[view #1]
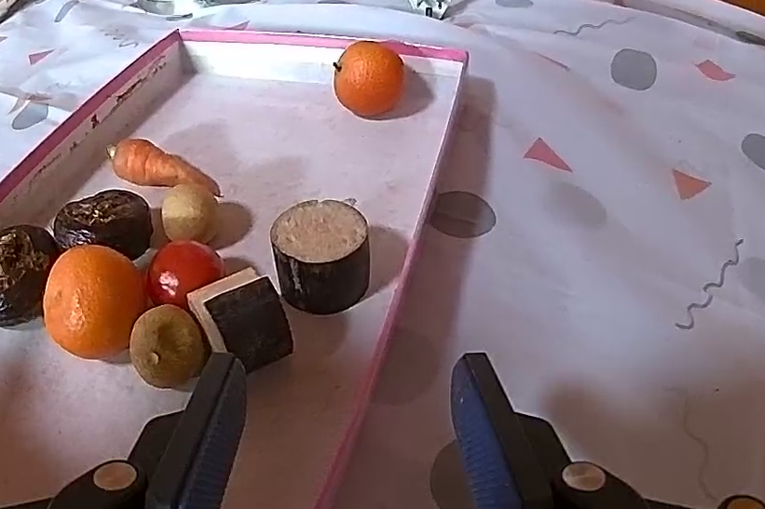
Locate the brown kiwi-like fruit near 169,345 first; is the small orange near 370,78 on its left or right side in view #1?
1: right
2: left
1
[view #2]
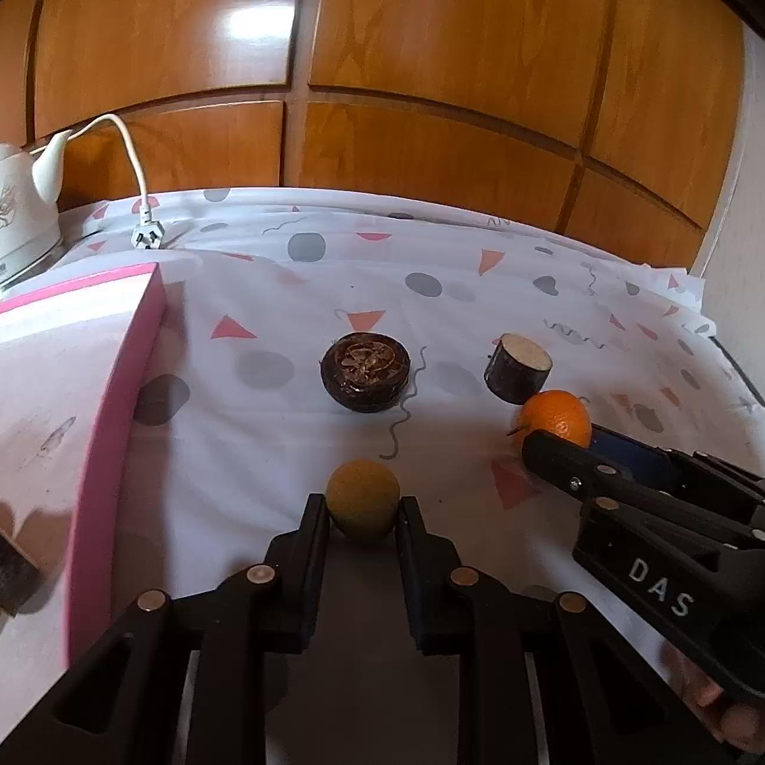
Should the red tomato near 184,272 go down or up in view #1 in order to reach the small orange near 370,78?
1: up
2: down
1
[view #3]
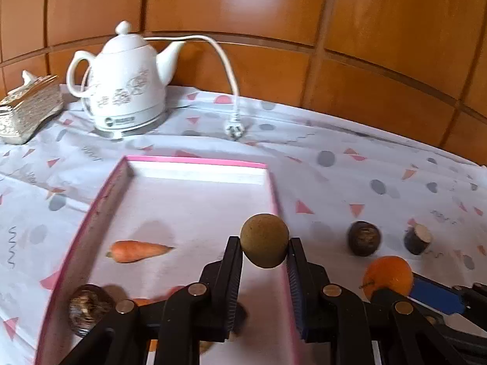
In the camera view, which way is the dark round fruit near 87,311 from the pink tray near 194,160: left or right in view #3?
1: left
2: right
1
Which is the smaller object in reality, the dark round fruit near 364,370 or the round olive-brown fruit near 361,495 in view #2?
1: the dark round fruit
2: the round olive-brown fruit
2
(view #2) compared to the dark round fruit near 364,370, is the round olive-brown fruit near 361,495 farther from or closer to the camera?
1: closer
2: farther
1
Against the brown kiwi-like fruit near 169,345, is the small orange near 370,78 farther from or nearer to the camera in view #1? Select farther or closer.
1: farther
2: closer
1
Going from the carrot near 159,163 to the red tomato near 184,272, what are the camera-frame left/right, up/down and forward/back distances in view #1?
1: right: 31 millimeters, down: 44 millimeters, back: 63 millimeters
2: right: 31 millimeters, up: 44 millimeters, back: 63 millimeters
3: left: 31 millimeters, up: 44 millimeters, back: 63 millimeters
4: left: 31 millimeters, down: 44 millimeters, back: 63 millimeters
1
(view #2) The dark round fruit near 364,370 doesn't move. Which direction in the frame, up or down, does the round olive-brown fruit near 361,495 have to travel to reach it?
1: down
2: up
2
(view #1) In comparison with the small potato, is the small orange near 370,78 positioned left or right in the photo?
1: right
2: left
1
